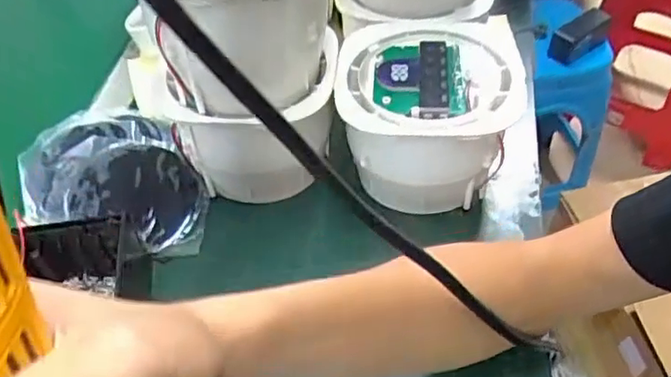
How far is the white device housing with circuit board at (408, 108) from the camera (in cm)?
48.1
